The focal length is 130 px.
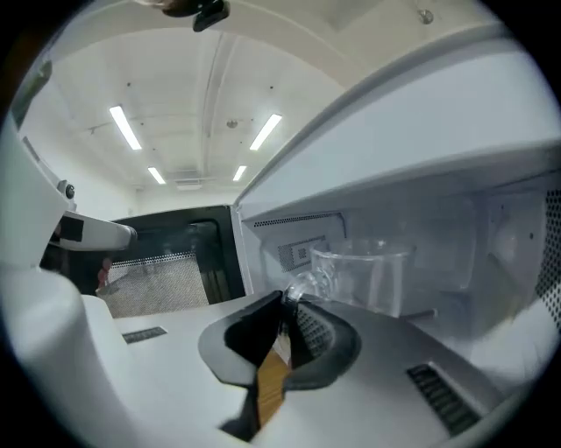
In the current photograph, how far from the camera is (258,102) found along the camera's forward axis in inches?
101.68

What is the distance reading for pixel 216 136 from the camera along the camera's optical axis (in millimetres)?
3444

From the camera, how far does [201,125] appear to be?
8.574 feet

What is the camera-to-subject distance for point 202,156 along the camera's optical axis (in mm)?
3897

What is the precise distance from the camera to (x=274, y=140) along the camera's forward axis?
4.35 m

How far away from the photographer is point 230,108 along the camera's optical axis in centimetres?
256.0

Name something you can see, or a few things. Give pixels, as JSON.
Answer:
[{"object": "clear glass cup", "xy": [364, 276]}]

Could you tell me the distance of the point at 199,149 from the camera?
11.461ft

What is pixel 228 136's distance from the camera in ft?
11.87

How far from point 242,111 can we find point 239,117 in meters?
0.23

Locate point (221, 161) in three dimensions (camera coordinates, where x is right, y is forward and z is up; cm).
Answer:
(-262.2, 498.4, 269.8)

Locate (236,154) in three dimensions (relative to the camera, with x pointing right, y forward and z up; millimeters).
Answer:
(-1896, 4785, 2845)
